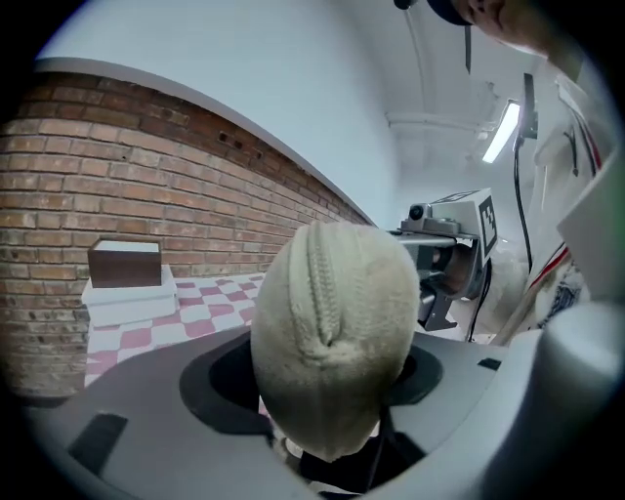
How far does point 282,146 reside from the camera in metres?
0.597

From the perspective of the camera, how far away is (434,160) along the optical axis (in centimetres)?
201.2

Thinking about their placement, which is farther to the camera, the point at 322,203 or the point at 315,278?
the point at 322,203

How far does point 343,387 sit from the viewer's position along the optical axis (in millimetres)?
62

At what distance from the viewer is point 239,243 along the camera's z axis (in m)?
0.701

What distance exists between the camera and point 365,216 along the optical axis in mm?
1720

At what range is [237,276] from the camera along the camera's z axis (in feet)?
2.348

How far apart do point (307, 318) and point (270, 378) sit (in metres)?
0.047

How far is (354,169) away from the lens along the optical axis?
1.104 metres

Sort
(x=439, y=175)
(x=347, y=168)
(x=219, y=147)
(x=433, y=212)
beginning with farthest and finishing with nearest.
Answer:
(x=439, y=175) → (x=347, y=168) → (x=219, y=147) → (x=433, y=212)

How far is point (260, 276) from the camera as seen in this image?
800mm

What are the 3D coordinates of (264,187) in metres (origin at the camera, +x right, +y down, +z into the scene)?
(-0.246, -0.339, 0.710)

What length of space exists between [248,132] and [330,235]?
30.19 inches

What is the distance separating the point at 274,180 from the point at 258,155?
0.157 metres

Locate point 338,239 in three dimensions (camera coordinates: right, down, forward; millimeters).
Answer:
(14, -7, 76)

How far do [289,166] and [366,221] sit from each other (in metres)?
1.613

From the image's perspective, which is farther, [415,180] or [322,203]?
[415,180]
